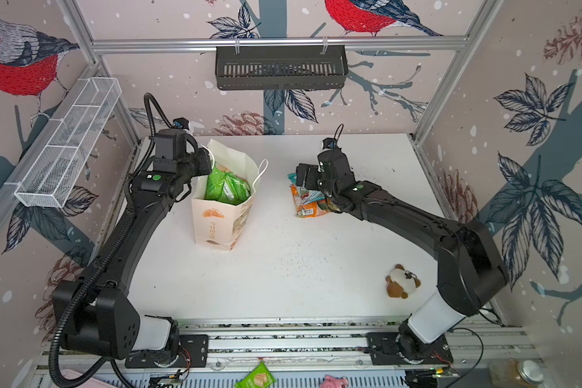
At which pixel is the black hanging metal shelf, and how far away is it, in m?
(257, 69), 1.068 m
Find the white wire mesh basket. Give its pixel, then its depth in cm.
(98, 95), 93.4 cm
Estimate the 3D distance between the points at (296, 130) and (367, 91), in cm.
31.2
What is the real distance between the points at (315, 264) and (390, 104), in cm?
68.9
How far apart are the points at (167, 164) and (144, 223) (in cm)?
14.6
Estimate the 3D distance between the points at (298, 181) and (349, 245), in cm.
29.2
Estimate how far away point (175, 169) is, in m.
0.607
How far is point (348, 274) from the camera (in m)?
0.870
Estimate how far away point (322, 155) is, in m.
0.717
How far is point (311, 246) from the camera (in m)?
0.928
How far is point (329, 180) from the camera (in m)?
0.700
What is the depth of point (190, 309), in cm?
81.6
